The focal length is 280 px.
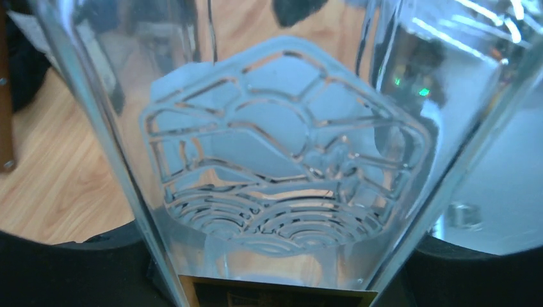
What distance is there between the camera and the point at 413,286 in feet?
0.22

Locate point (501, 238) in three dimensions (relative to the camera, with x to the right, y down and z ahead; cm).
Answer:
(34.3, 12.6, 41.7)

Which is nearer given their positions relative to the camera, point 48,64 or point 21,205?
point 21,205

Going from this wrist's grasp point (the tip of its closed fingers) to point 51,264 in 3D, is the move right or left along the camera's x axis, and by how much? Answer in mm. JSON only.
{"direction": "left", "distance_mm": 37}

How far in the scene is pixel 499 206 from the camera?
0.44m

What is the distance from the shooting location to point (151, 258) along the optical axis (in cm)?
8.0

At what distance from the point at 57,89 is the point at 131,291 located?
480 mm

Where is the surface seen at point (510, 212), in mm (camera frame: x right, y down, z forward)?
(375, 90, 438)

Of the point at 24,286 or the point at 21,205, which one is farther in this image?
the point at 21,205

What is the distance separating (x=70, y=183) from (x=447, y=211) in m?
0.54

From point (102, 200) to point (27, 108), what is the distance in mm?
189

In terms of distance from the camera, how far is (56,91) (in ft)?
1.36

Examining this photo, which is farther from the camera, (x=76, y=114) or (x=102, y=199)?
(x=76, y=114)

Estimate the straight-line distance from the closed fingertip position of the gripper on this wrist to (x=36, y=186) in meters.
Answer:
0.37

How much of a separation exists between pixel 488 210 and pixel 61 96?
68.6 cm

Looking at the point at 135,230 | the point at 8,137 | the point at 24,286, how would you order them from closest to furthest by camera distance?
1. the point at 24,286
2. the point at 135,230
3. the point at 8,137

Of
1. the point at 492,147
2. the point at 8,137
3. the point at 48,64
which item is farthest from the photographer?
the point at 492,147

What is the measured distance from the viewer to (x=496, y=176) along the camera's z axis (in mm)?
465

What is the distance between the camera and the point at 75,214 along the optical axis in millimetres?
347

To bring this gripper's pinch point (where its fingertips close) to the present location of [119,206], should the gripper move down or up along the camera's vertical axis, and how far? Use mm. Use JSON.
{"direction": "down", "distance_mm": 47}

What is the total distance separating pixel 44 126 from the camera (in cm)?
38.9

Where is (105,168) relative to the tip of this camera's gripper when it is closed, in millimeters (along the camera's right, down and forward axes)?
(-234, -2, 228)

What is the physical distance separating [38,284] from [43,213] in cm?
39.3

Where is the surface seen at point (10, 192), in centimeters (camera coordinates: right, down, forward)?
(-33.8, 4.6, 34.7)

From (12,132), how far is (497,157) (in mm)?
738

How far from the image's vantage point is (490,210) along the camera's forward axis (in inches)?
17.11

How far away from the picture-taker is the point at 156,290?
82 millimetres
